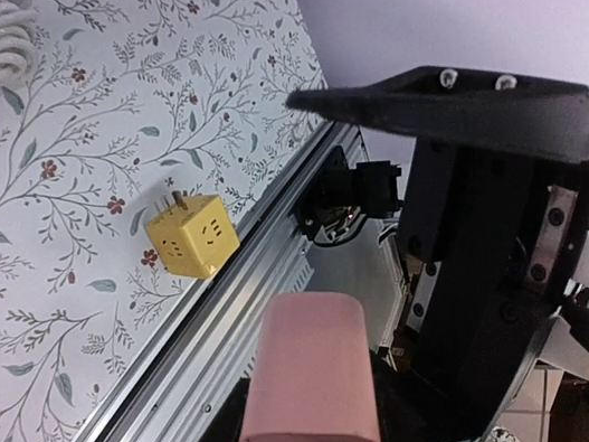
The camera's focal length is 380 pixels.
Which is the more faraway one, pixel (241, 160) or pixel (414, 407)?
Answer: Pixel (241, 160).
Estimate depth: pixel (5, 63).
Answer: 19.8 centimeters.
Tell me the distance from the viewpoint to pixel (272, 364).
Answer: 7.6 centimeters.
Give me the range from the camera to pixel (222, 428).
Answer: 7.3 centimeters.
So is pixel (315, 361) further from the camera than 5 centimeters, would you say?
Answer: Yes.
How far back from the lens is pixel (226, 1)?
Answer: 44.1 centimeters.
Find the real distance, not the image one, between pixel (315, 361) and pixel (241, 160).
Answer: 42.0 centimeters.
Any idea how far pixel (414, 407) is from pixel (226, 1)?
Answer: 49.6 centimeters.
